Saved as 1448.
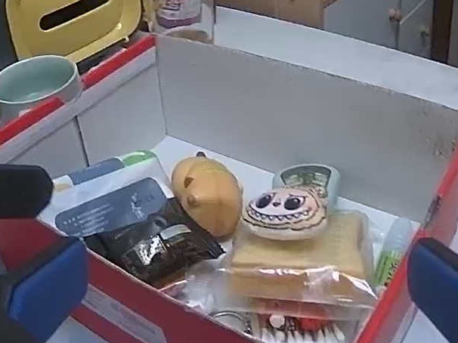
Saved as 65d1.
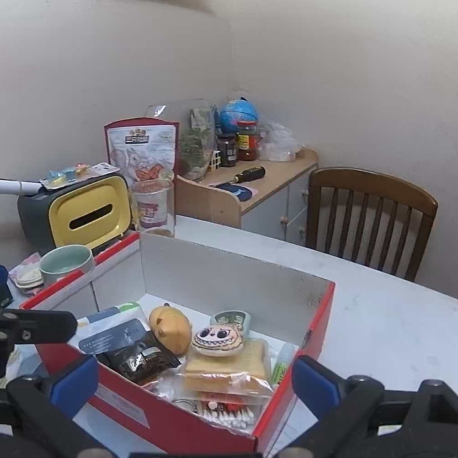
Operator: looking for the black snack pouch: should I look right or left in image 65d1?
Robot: left
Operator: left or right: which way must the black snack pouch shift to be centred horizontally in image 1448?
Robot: right
